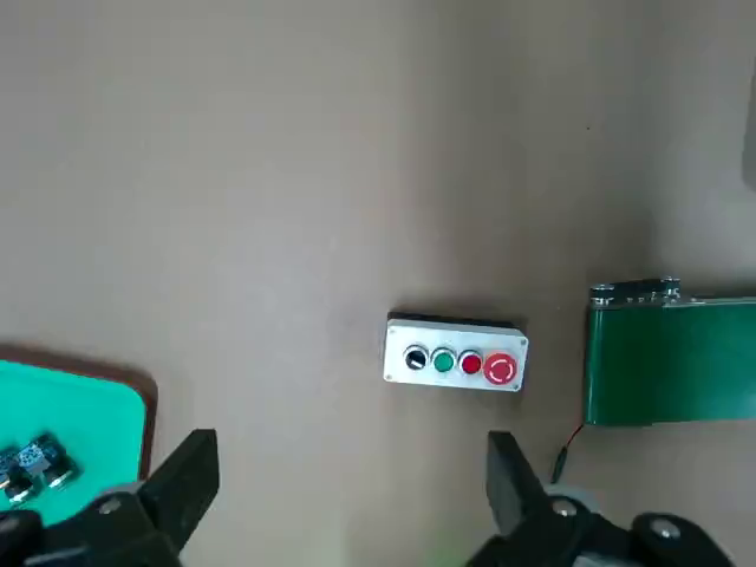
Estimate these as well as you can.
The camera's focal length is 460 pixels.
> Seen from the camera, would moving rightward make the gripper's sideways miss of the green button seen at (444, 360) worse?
no
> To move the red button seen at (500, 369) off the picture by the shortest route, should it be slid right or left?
right
